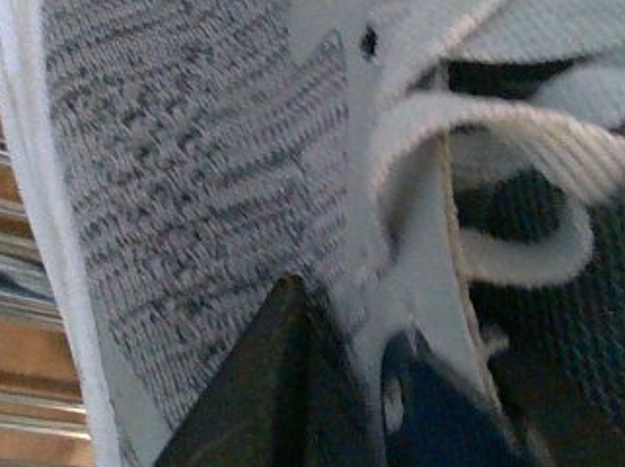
To get my fingers lined up with the shoe, which way and how far do I move sideways in millimeters?

4 mm to the right

What vertical jog, in the gripper's frame, puts the fingertips in line with the shoe in millimeters?

41 mm up

